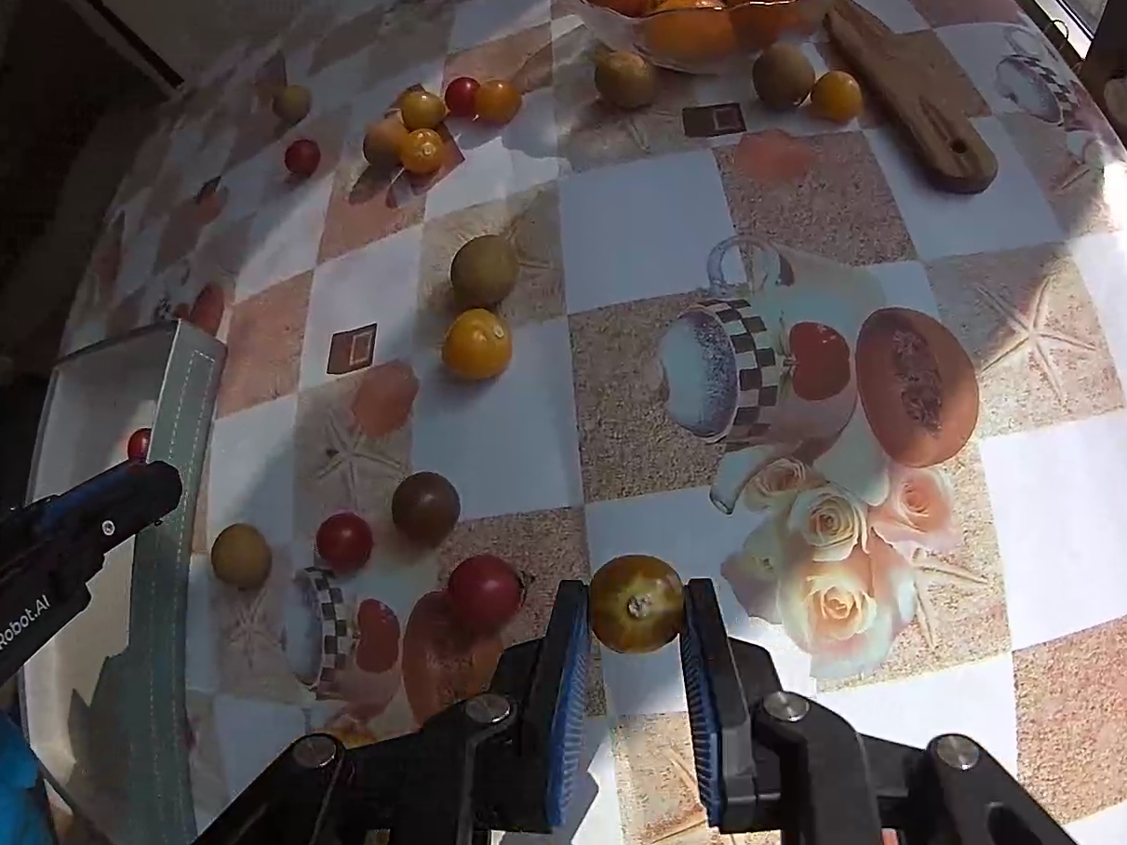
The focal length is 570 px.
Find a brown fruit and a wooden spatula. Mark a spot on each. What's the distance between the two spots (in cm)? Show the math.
Brown fruit: pixel (637, 598), depth: about 10.5 cm
Wooden spatula: pixel (912, 94), depth: about 18.1 cm
Difference across the image: about 20.9 cm
Depth difference = 18.1 - 10.5 = 7.6 cm
Straight-line distance = sqrt(difference across the image^2 + depth difference^2) = sqrt(20.9^2 + 7.6^2) = 22.2 cm
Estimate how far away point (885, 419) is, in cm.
16.5
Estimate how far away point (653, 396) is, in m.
0.182
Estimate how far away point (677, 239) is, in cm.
19.5
